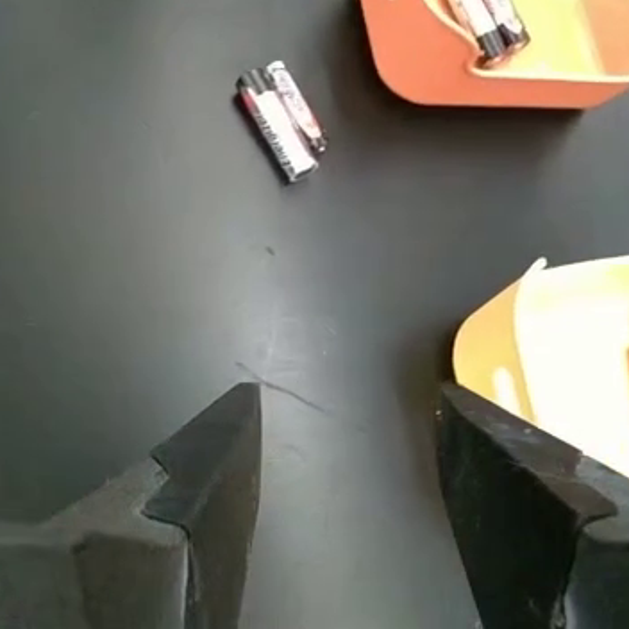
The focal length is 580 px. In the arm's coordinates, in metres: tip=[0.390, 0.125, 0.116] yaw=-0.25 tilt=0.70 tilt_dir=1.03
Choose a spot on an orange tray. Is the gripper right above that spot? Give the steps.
Orange tray: at (474, 86)
Where the gripper would land: (243, 448)
Gap right in the image ≈ 0.095 m
Gap up in the image ≈ 0.156 m
Image right, in the arm's axes = (cos(yaw), sin(yaw)) = (cos(-0.25), sin(-0.25)) = (0.969, -0.247)
Image up, in the arm's axes = (-sin(yaw), cos(yaw)) = (0.247, 0.969)
Move = gap right × image right + gap up × image up = 0.095 × (0.969, -0.247) + 0.156 × (0.247, 0.969) = (0.131, 0.128) m
Goal = tip + move = (0.390, 0.125) + (0.131, 0.128) = (0.521, 0.253) m
Length of the move = √(0.131² + 0.128²) = 0.183 m
Lined up (within 0.02 m)? 0.183 ≥ 0.02, so no
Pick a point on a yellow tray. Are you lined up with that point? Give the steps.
Yellow tray: at (603, 352)
Where the gripper would land: (243, 448)
Gap right in the image ≈ 0.161 m
Gap up in the image ≈ 0.044 m
Image right, in the arm's axes = (cos(yaw), sin(yaw)) = (cos(-0.25), sin(-0.25)) = (0.969, -0.247)
Image up, in the arm's axes = (-sin(yaw), cos(yaw)) = (0.247, 0.969)
Move = gap right × image right + gap up × image up = 0.161 × (0.969, -0.247) + 0.044 × (0.247, 0.969) = (0.167, 0.003) m
Goal = tip + move = (0.390, 0.125) + (0.167, 0.003) = (0.557, 0.128) m
Length of the move = √(0.167² + 0.003²) = 0.167 m
Lined up (within 0.02 m)? 0.167 ≥ 0.02, so no
